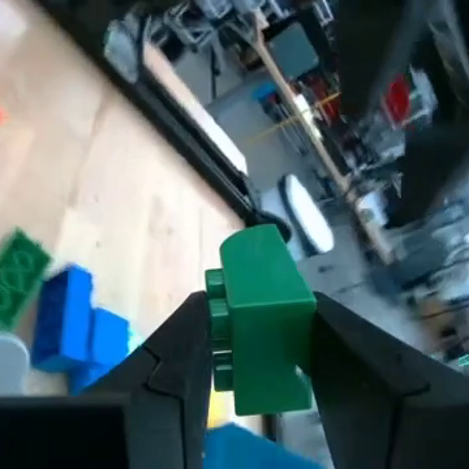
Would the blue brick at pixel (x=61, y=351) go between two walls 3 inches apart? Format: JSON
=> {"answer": true}
